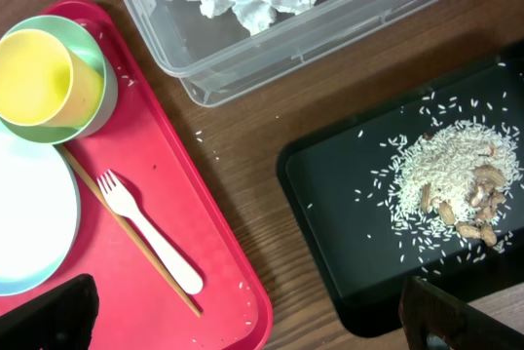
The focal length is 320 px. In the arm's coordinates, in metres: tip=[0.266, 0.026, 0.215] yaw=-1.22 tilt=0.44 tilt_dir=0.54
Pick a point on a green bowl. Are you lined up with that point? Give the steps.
Green bowl: pixel (61, 27)
Going straight down, the gripper lands at: (268, 209)
Error right in the picture ≈ -0.189 m
Error up in the picture ≈ 0.167 m
Picture right, in the arm's axes = (cos(yaw), sin(yaw)) = (cos(-1.22), sin(-1.22)) = (0.344, -0.939)
Picture up, in the arm's axes = (-sin(yaw), cos(yaw)) = (0.939, 0.344)
Move = error right × picture right + error up × picture up = -0.189 × (0.344, -0.939) + 0.167 × (0.939, 0.344) = (0.092, 0.235) m
New position = tip + move = (0.266, 0.026) + (0.092, 0.235) = (0.358, 0.261) m
Distance to move = √(0.092² + 0.235²) = 0.252 m
Lined up (within 0.02 m)? 0.252 ≥ 0.02, so no
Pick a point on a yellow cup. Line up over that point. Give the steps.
Yellow cup: pixel (44, 87)
Going straight down, the gripper lands at: (268, 209)
Error right in the picture ≈ -0.196 m
Error up in the picture ≈ 0.110 m
Picture right, in the arm's axes = (cos(yaw), sin(yaw)) = (cos(-1.22), sin(-1.22)) = (0.344, -0.939)
Picture up, in the arm's axes = (-sin(yaw), cos(yaw)) = (0.939, 0.344)
Move = error right × picture right + error up × picture up = -0.196 × (0.344, -0.939) + 0.110 × (0.939, 0.344) = (0.036, 0.222) m
New position = tip + move = (0.266, 0.026) + (0.036, 0.222) = (0.302, 0.248) m
Distance to move = √(0.036² + 0.222²) = 0.225 m
Lined up before moving (within 0.02 m)? 0.225 ≥ 0.02, so no
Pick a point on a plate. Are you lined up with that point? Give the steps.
Plate: pixel (10, 199)
Going straight down, the gripper lands at: (268, 209)
Error right in the picture ≈ -0.281 m
Error up in the picture ≈ 0.005 m
Picture right, in the arm's axes = (cos(yaw), sin(yaw)) = (cos(-1.22), sin(-1.22)) = (0.344, -0.939)
Picture up, in the arm's axes = (-sin(yaw), cos(yaw)) = (0.939, 0.344)
Move = error right × picture right + error up × picture up = -0.281 × (0.344, -0.939) + 0.005 × (0.939, 0.344) = (-0.092, 0.266) m
New position = tip + move = (0.266, 0.026) + (-0.092, 0.266) = (0.174, 0.292) m
Distance to move = √((-0.092)² + 0.266²) = 0.281 m
Lined up (within 0.02 m)? 0.281 ≥ 0.02, so no
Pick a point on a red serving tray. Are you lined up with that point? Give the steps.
Red serving tray: pixel (146, 321)
Going straight down, the gripper lands at: (268, 209)
Error right in the picture ≈ -0.126 m
Error up in the picture ≈ -0.120 m
Picture right, in the arm's axes = (cos(yaw), sin(yaw)) = (cos(-1.22), sin(-1.22)) = (0.344, -0.939)
Picture up, in the arm's axes = (-sin(yaw), cos(yaw)) = (0.939, 0.344)
Move = error right × picture right + error up × picture up = -0.126 × (0.344, -0.939) + (-0.120) × (0.939, 0.344) = (-0.156, 0.077) m
New position = tip + move = (0.266, 0.026) + (-0.156, 0.077) = (0.110, 0.103) m
Distance to move = √((-0.156)² + 0.077²) = 0.174 m
Lined up (within 0.02 m)? 0.174 ≥ 0.02, so no
